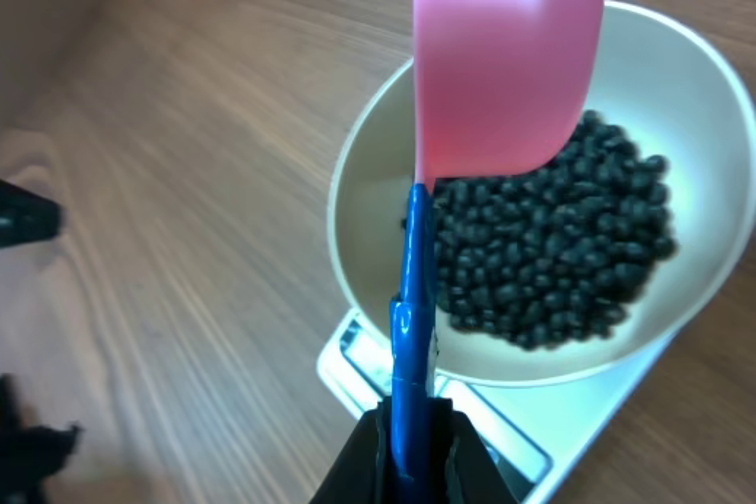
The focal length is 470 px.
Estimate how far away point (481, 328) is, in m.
0.234
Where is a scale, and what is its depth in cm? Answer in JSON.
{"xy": [538, 424], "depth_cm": 22.8}
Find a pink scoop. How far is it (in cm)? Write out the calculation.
Position in the image: (503, 50)
Endpoints: (415, 93), (584, 93)
Size in the image = 584 - 415 = 169 px
Physical size ≈ 3.7 cm
Distance from the camera = focal length · physical size / size in the image = 470 · 3.7 / 169 = 10.3 cm
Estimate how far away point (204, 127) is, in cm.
46.6
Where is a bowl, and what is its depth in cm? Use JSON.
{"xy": [667, 92], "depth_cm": 19.5}
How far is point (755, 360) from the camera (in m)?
0.218
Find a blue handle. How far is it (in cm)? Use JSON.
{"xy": [415, 303], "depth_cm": 9.1}
